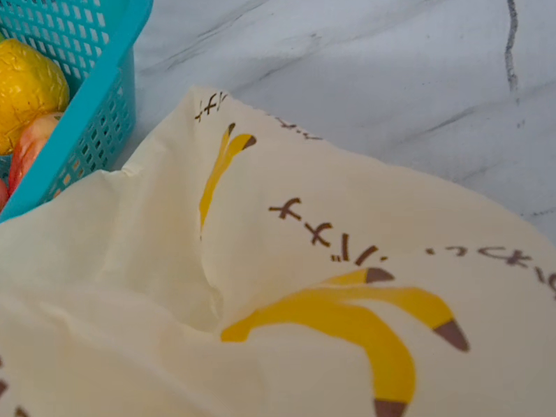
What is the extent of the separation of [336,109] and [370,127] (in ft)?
0.081

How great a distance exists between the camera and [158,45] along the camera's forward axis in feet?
1.229

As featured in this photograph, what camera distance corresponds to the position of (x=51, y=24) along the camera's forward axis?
12.40 inches

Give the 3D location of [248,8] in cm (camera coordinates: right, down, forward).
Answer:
(-2.7, -14.4, 38.2)

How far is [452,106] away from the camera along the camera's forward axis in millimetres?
341

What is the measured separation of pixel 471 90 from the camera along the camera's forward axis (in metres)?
0.345

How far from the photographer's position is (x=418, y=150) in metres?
0.330

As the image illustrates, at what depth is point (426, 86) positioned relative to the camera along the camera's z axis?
0.347 metres

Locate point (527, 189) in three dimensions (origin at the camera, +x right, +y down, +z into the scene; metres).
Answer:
(0.131, -0.008, 0.318)

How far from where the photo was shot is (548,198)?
315mm

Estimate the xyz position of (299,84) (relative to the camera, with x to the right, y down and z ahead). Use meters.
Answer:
(0.010, -0.081, 0.353)

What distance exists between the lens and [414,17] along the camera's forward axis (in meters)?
0.369

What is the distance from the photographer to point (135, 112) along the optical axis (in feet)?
1.089
